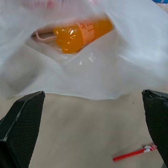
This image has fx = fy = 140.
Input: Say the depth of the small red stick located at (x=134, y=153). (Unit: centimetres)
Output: 16.7
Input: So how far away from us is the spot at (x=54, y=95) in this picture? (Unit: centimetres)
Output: 21.0
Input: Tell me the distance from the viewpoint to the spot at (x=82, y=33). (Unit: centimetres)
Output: 25.8
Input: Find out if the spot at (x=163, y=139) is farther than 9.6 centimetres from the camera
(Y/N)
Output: N
